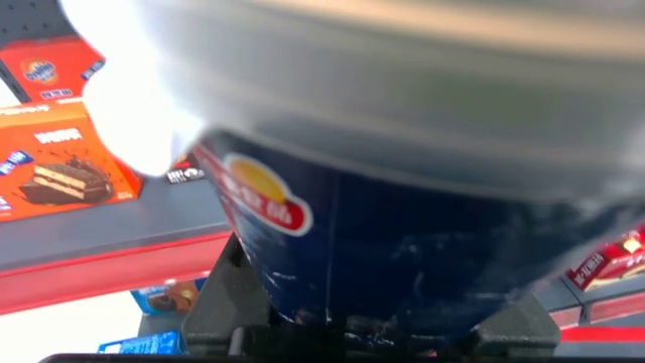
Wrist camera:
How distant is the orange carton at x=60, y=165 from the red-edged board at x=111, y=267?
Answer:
Just about 0.097 m.
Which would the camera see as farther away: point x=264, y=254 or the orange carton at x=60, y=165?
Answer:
The farther one is the orange carton at x=60, y=165.
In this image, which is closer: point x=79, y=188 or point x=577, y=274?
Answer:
Point x=79, y=188 is closer to the camera.
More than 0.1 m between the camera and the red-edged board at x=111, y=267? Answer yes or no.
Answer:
yes
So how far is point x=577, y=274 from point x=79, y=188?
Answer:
Around 0.776 m.
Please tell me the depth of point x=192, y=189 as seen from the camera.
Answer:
I'd estimate 0.324 m.
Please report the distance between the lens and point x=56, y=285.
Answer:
The depth is 0.276 m.
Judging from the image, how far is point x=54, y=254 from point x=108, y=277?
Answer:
roughly 0.048 m
